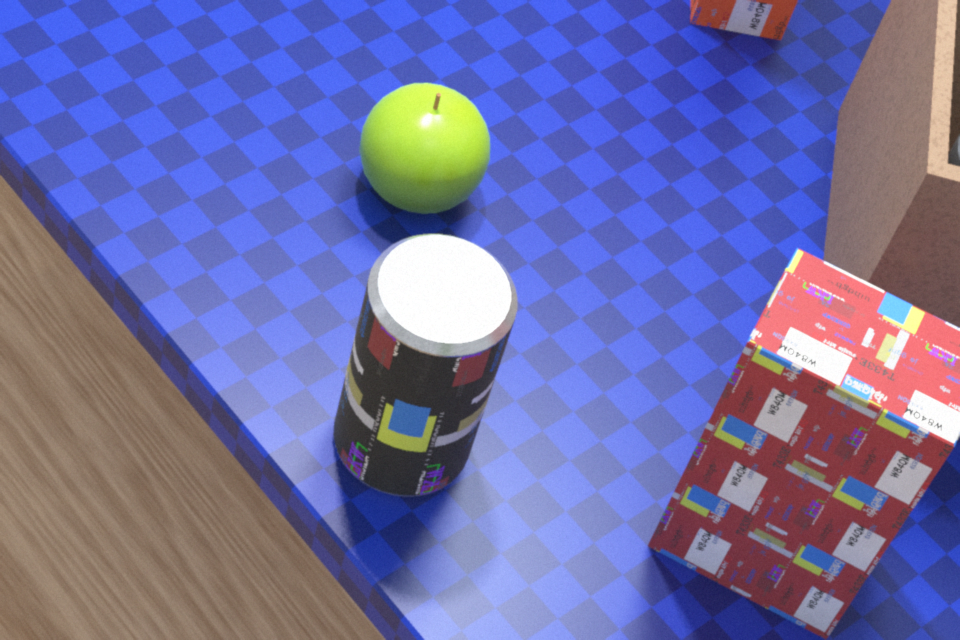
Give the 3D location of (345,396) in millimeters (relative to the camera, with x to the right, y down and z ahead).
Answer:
(-61, 35, 971)

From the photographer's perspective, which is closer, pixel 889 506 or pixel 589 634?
pixel 889 506

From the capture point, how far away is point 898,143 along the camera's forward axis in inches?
40.27

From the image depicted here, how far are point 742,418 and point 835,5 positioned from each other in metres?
0.426

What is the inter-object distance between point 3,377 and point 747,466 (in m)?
1.001

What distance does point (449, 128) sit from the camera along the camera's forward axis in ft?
3.474

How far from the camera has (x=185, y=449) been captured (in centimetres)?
177.9

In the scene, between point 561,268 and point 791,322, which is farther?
point 561,268

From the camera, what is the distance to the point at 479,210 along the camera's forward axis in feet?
3.641

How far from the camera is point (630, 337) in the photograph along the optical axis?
1.079m

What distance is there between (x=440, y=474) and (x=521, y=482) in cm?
4.8

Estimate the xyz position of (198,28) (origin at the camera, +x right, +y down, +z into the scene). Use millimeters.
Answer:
(-152, -158, 1149)

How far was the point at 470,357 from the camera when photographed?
2.978ft

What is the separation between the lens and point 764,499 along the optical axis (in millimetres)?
941

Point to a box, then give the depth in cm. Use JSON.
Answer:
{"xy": [817, 445], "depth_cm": 89.9}

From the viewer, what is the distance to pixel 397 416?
37.11 inches

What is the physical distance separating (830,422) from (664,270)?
23.9cm
